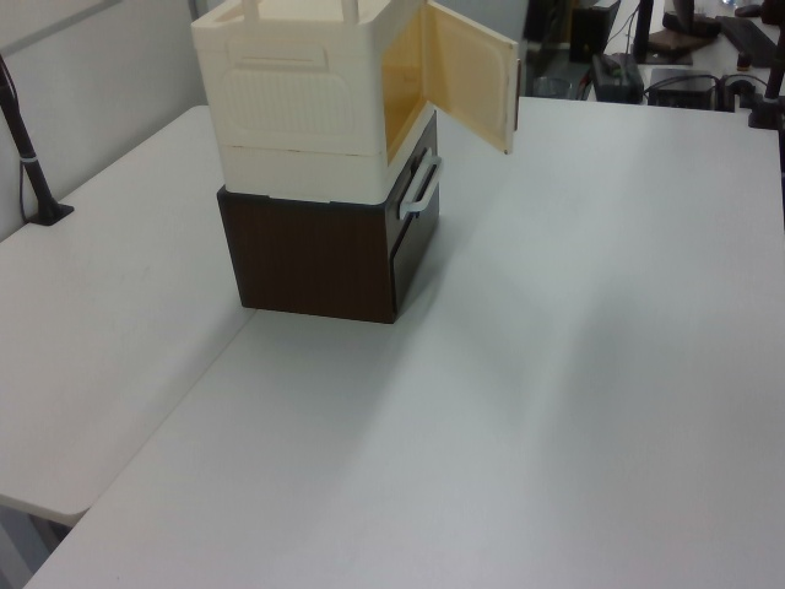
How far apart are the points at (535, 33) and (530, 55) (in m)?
0.044
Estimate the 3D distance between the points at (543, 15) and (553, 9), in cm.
3.8
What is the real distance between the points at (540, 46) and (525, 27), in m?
0.044
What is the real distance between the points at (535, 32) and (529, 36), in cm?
0.9
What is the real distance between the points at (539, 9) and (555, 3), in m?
0.044
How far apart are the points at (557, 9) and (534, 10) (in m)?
0.042
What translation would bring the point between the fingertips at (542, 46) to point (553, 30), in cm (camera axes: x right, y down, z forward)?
2.0, -3.0, 2.4
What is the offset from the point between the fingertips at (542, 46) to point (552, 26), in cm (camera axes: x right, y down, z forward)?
1.8, -3.4, 2.1
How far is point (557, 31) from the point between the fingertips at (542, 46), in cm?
4.4
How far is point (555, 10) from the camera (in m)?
0.941
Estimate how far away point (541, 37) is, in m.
0.932
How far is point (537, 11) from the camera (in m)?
0.917
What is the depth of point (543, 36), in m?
0.949
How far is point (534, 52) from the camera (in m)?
0.969
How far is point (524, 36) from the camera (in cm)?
94.0
